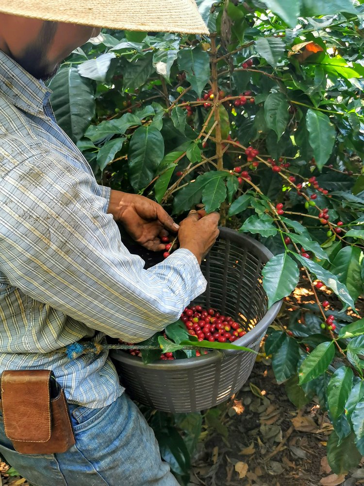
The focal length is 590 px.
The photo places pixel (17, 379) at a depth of 1.049 m.
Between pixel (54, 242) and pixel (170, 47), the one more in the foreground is pixel (54, 242).
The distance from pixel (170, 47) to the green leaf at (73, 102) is 0.267 m.
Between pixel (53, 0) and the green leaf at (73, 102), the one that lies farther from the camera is the green leaf at (73, 102).
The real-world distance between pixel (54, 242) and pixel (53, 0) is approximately 0.345 m.
